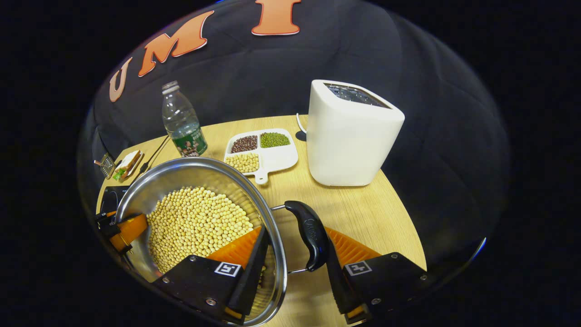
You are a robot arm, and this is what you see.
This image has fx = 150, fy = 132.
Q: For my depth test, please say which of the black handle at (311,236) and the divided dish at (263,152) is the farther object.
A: The divided dish.
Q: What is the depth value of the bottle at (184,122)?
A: Approximately 7 in.
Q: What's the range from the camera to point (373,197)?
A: Approximately 9 in.
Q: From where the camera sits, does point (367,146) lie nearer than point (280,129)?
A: Yes.
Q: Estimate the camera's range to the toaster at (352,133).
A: Approximately 7 in.
